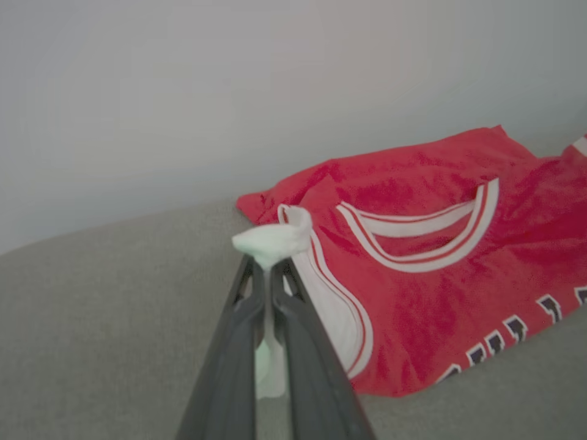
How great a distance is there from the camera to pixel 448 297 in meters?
0.246

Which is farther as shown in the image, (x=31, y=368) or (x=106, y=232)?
(x=106, y=232)

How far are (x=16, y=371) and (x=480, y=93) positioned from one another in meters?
0.602

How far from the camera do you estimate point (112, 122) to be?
30.5 cm

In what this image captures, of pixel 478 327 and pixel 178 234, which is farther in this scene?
pixel 178 234

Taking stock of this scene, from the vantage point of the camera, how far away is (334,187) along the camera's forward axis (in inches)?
12.41

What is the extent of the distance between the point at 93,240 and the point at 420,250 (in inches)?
12.28

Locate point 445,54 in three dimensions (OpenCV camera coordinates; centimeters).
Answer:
(18.1, -19.8, 36.0)

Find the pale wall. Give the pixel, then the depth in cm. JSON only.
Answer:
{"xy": [123, 91], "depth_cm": 28.3}

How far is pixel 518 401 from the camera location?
0.193 m

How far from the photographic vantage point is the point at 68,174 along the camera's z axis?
340 millimetres

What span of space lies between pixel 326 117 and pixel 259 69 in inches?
4.38

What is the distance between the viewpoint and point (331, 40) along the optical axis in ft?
1.002

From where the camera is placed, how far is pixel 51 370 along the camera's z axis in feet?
0.696

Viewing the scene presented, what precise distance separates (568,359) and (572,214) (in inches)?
5.08

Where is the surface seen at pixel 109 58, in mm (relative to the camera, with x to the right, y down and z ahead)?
(-169, -149, 256)

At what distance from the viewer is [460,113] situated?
17.58 inches
